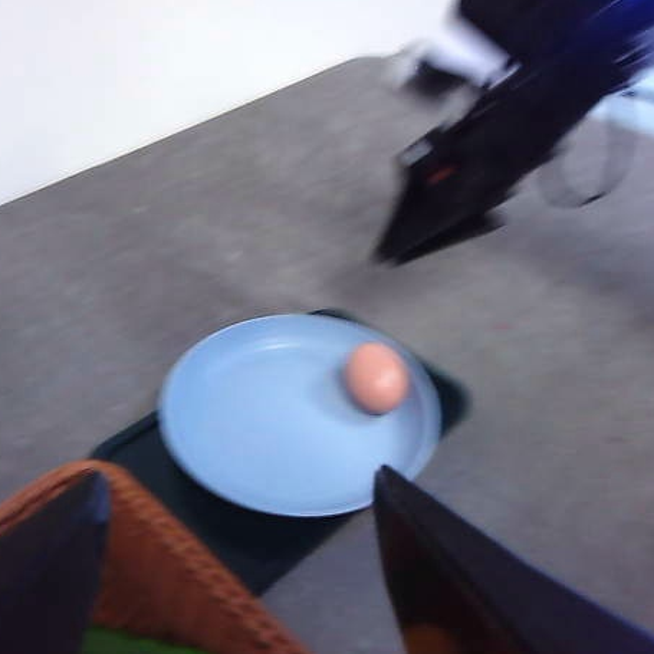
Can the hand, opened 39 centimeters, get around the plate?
yep
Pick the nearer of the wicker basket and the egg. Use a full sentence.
Of the wicker basket and the egg, nearest the camera position is the wicker basket.
